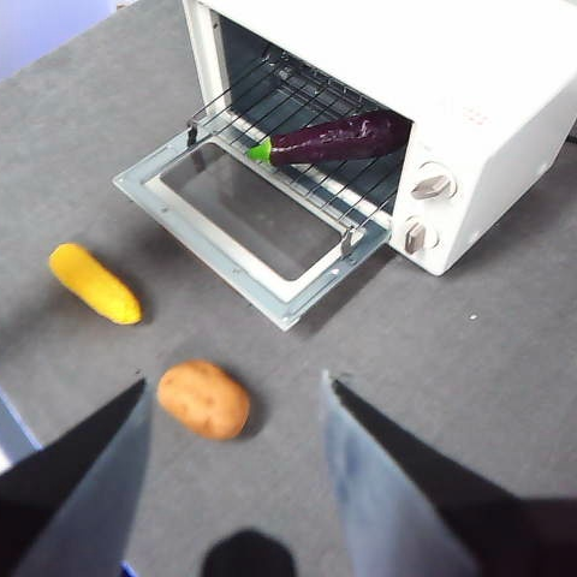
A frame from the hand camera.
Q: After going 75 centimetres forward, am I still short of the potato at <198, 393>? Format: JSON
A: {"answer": false}
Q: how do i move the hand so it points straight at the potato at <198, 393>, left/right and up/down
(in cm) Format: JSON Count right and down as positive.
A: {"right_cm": -3.8, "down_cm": 19.4}
